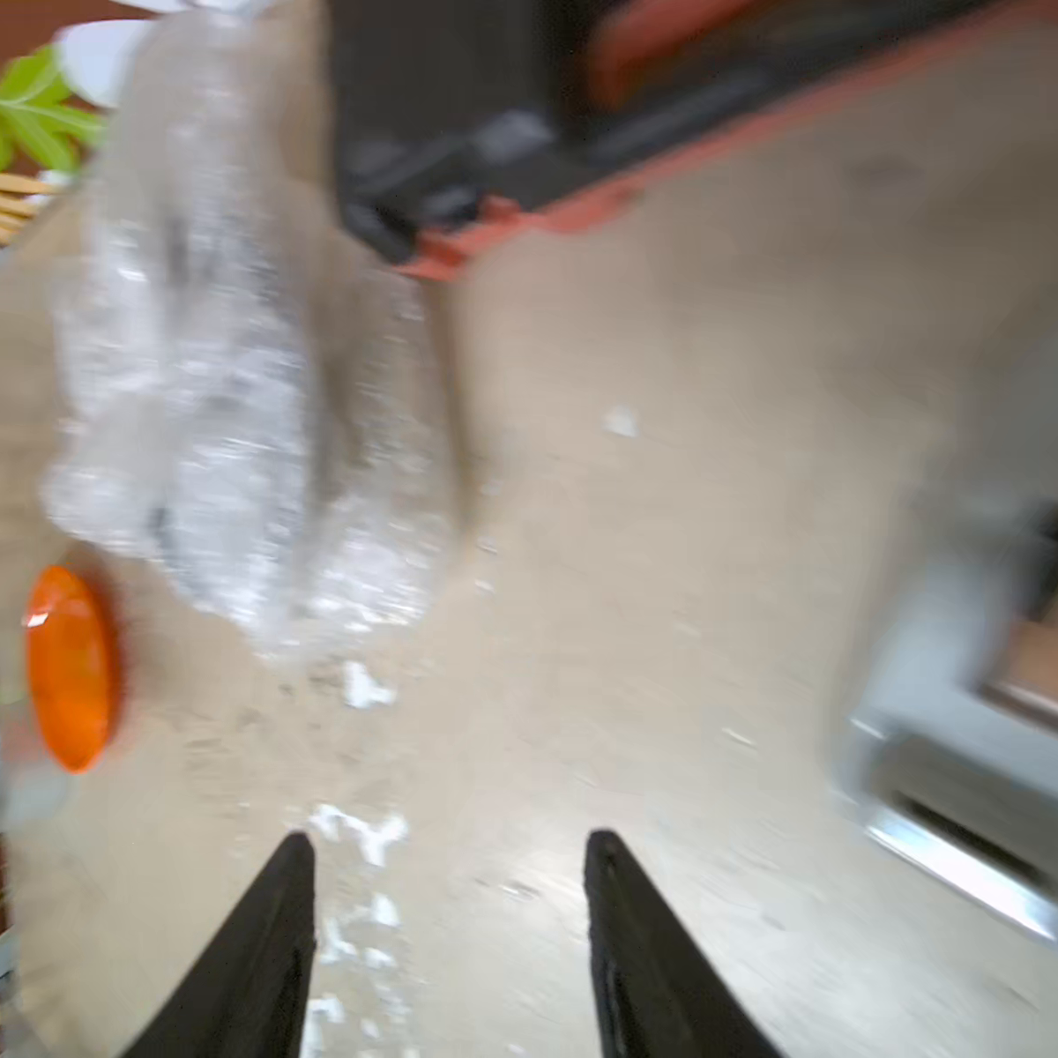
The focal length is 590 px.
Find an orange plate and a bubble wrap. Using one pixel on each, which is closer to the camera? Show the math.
Orange plate: at (68, 633), depth ≈ 46.4 cm
Bubble wrap: at (256, 460), depth ≈ 20.9 cm
Comparison: 20.9 < 46.4
Closer to the camera: bubble wrap
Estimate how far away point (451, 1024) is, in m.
0.256
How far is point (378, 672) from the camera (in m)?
0.273
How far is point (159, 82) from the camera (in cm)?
19.8
